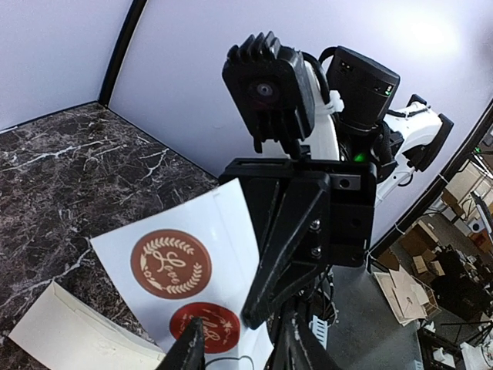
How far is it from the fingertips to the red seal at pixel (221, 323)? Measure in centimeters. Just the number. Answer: 1.6
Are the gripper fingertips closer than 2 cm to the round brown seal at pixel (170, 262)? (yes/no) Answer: No
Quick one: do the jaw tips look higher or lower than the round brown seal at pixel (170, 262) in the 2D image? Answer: Lower
